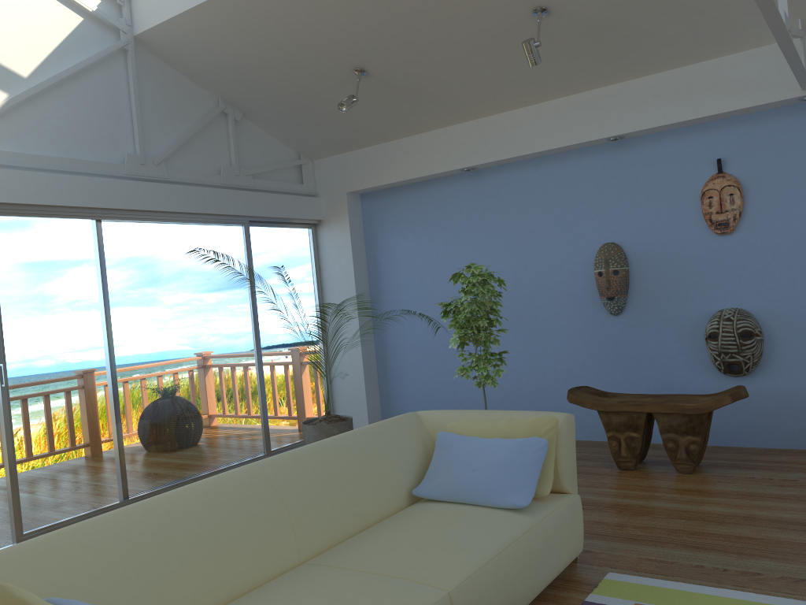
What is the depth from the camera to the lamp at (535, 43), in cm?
422.8
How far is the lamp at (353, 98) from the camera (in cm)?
500.7
